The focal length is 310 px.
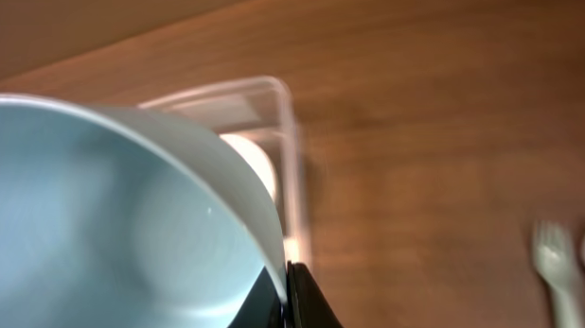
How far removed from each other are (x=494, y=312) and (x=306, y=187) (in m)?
0.218

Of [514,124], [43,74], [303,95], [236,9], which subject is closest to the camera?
[514,124]

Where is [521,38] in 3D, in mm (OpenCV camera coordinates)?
(249, -137, 332)

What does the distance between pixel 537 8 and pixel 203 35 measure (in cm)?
41.8

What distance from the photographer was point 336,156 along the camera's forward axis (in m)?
0.358

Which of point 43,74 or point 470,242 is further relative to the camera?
point 43,74

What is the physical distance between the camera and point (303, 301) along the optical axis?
0.218 ft

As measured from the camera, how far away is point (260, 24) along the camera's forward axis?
429 mm

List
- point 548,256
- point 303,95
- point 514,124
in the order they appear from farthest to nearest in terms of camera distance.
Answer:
point 303,95 → point 514,124 → point 548,256

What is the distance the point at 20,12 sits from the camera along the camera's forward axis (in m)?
0.430

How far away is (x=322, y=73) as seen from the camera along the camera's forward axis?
0.387 m

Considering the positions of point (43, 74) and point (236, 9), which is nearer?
point (236, 9)

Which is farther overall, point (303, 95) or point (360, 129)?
point (303, 95)

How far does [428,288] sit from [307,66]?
289 millimetres

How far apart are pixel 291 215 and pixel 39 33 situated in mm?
484

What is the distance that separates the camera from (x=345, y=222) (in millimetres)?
339

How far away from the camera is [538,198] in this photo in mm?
296

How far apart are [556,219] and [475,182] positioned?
0.074 meters

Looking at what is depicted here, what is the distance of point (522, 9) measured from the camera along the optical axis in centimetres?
33.8

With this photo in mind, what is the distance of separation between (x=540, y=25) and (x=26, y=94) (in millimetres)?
763

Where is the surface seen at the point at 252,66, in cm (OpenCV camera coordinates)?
(-5.5, -13.3, 41.7)

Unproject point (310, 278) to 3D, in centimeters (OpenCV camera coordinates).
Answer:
(0.5, 3.0, 8.0)

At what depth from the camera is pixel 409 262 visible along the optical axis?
0.313 meters
